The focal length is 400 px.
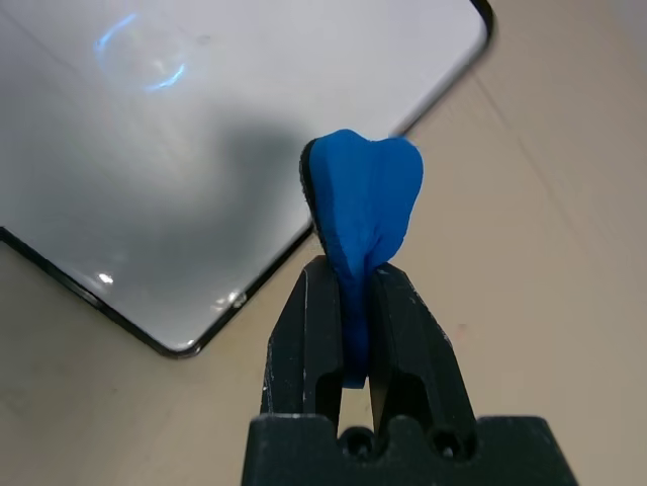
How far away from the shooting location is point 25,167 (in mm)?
160

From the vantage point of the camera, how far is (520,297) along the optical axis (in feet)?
0.830

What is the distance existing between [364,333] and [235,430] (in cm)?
10.7

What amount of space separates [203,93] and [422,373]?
0.133 m

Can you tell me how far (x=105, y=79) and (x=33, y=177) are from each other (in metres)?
0.050

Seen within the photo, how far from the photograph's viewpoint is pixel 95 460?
0.151 meters

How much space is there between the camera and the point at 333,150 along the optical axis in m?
0.108

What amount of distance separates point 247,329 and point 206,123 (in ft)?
0.317

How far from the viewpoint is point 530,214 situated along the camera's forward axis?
25.6 centimetres

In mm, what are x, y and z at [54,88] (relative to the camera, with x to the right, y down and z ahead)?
(-103, -60, 154)

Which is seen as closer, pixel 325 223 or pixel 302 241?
pixel 325 223

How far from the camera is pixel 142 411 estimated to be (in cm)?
16.3

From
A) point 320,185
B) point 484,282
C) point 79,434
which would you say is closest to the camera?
point 320,185

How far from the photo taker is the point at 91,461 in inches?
5.90

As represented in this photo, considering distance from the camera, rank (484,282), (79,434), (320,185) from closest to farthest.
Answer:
(320,185) → (79,434) → (484,282)

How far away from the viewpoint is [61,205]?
0.539 feet

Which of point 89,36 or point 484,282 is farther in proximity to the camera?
point 484,282

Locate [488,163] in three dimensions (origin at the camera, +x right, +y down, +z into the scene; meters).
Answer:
(0.107, -0.049, 0.248)

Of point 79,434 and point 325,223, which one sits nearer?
point 325,223

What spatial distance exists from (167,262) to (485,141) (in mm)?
200

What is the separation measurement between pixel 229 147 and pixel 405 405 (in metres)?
0.121

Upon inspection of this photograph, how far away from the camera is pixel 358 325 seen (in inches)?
4.15

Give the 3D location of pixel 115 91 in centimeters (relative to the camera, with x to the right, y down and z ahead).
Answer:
(-8.0, -6.0, 15.6)
